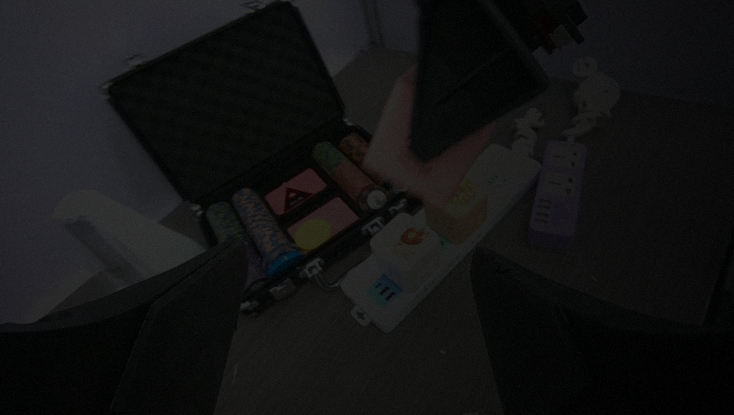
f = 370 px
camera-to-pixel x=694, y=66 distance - 56.3 centimetres.
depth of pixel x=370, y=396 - 38.5 centimetres.
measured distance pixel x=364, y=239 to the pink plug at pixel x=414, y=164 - 29.9 centimetres.
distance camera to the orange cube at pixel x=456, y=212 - 40.4 centimetres.
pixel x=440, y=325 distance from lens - 41.7 centimetres.
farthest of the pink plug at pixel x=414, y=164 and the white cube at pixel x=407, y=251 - The white cube.
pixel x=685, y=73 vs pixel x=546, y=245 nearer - Pixel x=546, y=245.
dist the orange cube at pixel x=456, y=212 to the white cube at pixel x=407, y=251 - 7.1 centimetres.
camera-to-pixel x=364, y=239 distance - 50.4 centimetres.
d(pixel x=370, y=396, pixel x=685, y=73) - 66.3 centimetres.
